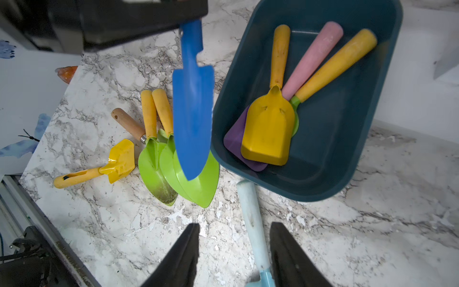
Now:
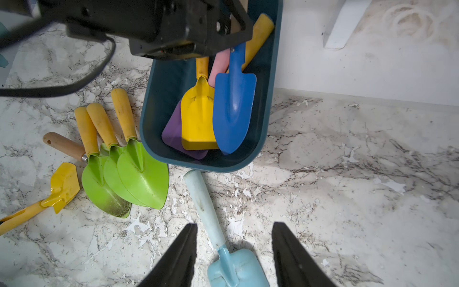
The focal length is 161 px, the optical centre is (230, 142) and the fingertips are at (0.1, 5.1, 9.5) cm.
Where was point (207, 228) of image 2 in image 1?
[254, 245]
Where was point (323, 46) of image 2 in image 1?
[433, 77]
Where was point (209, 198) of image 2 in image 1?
[259, 214]
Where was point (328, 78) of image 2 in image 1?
[434, 117]
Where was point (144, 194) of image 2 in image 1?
[194, 189]
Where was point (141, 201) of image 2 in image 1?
[189, 195]
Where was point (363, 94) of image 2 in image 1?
out of view
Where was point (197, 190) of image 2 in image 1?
[250, 203]
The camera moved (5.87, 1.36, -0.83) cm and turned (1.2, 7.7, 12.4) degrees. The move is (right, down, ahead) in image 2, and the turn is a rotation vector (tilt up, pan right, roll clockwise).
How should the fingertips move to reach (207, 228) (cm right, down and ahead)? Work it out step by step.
Same point in image 1: (254, 245)
Lens distortion: small
With the camera's turn undone = (254, 245) rotated by (-1.2, -7.7, -12.4) degrees = (254, 242)
Shift in x = 254 - 207 = 47 px
Pixels from centre = 254 - 230 = 24 px
Depth = (focal length * move right - pixels from centre * move ahead) / shift = (161 * 5.87 - 24 * (-0.83)) / 47 = (945.07 - (-19.92)) / 47 = 964.99 / 47 = 20.5 cm
Right of the camera ~ -2.8 cm
Down from the camera ~ 10.2 cm
Offset = (right, down, depth) - fingertips = (-2.8, 10.2, 20.5) - (0.1, 5.1, 9.5) = (-2.9, 5.1, 11.0) cm
Between the fingers? no
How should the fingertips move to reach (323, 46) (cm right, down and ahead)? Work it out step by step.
Same point in image 1: (433, 77)
Lens distortion: small
With the camera's turn undone = (433, 77) rotated by (-1.2, -7.7, -12.4) degrees = (369, 55)
Shift in x = 369 - 323 = 46 px
Pixels from centre = 369 - 230 = 139 px
Depth = (focal length * move right - pixels from centre * move ahead) / shift = (161 * 5.87 - 139 * (-0.83)) / 46 = (945.07 - (-115.37)) / 46 = 1060.44 / 46 = 23.1 cm
Right of the camera ~ 13.4 cm
Down from the camera ~ -12.9 cm
Offset = (right, down, depth) - fingertips = (13.4, -12.9, 23.1) - (0.1, 5.1, 9.5) = (13.3, -18.0, 13.6) cm
Between the fingers? no
